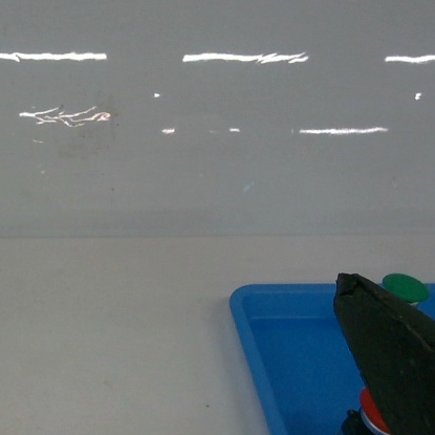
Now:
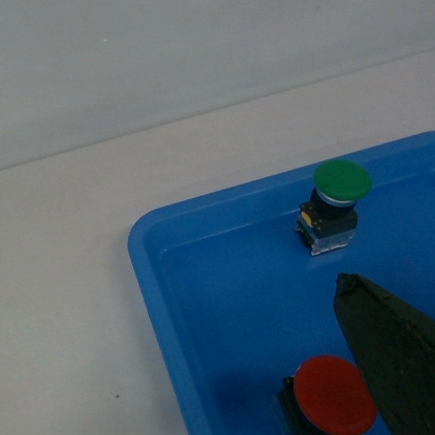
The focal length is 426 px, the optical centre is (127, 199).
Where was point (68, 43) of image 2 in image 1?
[201, 159]
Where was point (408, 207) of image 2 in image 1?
out of view
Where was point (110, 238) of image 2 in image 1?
[210, 301]
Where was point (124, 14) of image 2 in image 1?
[246, 148]
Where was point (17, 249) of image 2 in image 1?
[136, 292]
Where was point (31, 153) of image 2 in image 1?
[150, 232]
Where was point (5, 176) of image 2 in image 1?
[130, 242]
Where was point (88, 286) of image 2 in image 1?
[190, 329]
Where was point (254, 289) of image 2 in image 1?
[324, 361]
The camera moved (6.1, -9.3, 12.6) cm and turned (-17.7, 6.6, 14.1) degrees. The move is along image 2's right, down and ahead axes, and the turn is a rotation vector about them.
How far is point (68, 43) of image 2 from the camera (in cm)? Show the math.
Match in image 1: (201, 159)
Lens distortion: small
Without the rotation = (201, 159) rotated by (17.7, -6.6, -14.1) degrees = (126, 8)
Disparity in x = 126 - 68 = 58 px
Pixels from centre = 126 - 127 = -1 px
Depth = (focal length * move right - pixels from centre * move ahead) / disparity = (426 * 6.1 - (-1) * 12.6) / 58 = (2598.6 - (-12.6)) / 58 = 2611.2 / 58 = 45.0 cm
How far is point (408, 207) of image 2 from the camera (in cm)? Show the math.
Match in image 1: out of view, so can't triangulate
Estimated depth ~ 37.0 cm
